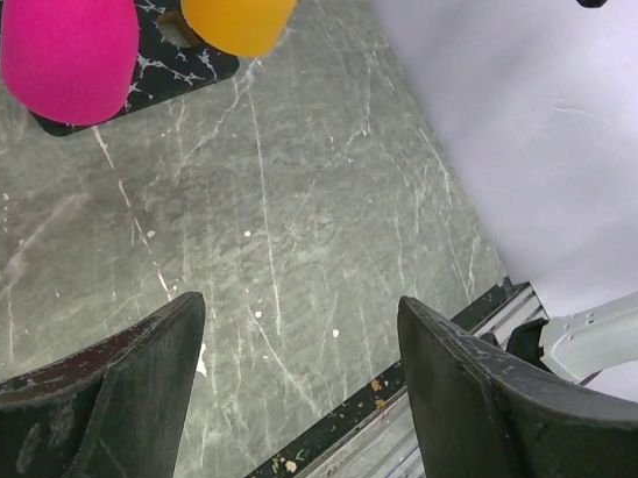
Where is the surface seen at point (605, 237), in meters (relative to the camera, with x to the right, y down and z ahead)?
(0.467, -0.002, 0.751)

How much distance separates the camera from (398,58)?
2.997 ft

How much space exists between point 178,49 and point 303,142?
197 millimetres

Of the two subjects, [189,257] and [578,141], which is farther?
[578,141]

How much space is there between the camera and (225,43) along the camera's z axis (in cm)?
34.8

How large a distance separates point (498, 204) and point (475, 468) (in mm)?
833

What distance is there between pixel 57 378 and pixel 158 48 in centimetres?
52.2

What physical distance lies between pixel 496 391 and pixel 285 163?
53.9 cm

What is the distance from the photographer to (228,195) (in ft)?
1.735

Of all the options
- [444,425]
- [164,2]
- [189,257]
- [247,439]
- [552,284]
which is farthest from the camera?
[552,284]

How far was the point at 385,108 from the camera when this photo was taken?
78.6 cm

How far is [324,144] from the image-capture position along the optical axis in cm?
66.0

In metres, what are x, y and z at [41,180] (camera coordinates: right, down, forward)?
(-0.256, -0.054, 0.409)

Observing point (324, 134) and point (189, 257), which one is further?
point (324, 134)

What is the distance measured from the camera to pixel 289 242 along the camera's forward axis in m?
0.558

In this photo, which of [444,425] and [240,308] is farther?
[240,308]

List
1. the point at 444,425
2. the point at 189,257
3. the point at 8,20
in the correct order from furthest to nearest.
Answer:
the point at 189,257 → the point at 8,20 → the point at 444,425

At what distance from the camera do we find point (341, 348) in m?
0.550

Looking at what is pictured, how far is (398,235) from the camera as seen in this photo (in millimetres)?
687

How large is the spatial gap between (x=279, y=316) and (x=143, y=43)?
0.346 m

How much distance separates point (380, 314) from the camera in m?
0.607

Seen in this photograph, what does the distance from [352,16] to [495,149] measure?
0.354 meters

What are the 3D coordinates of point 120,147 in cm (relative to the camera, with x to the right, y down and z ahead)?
(-20.7, -9.6, 46.8)
